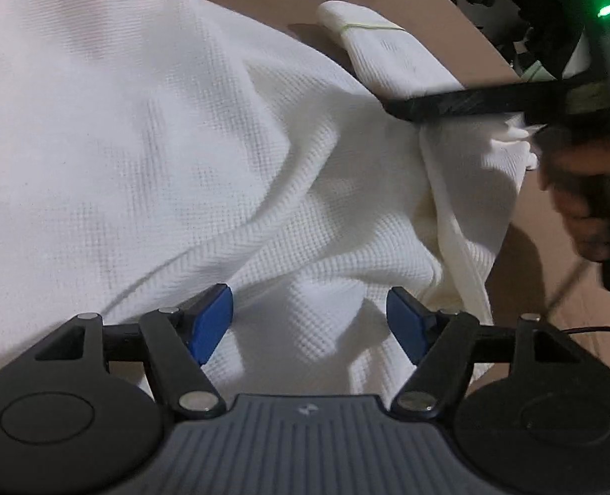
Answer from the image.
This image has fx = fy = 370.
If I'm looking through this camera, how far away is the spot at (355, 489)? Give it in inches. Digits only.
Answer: 1.9
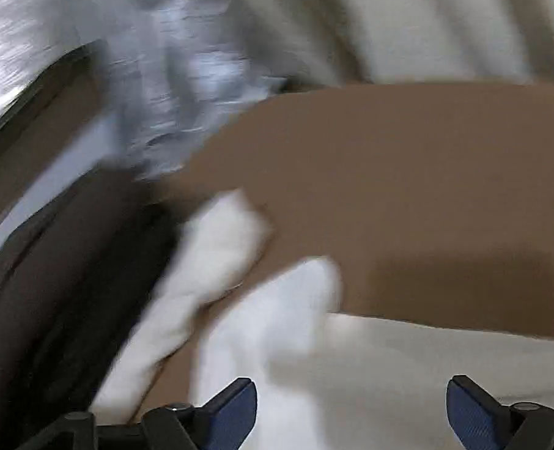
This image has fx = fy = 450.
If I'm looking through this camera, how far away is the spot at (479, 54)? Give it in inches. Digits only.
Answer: 22.3
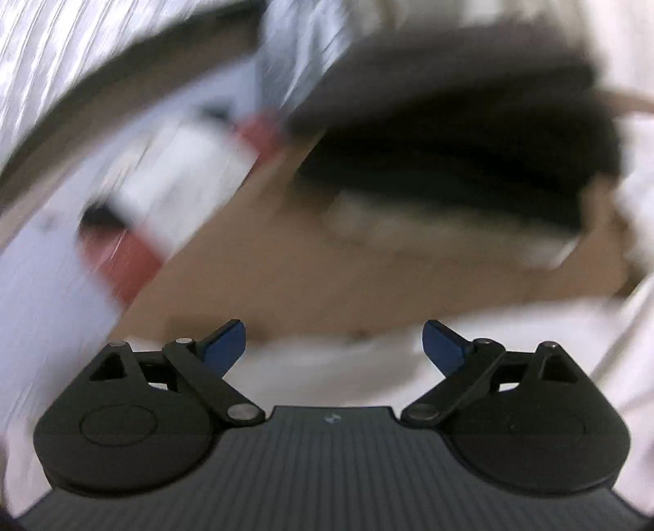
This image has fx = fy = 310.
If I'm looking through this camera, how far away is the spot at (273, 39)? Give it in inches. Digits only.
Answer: 30.1
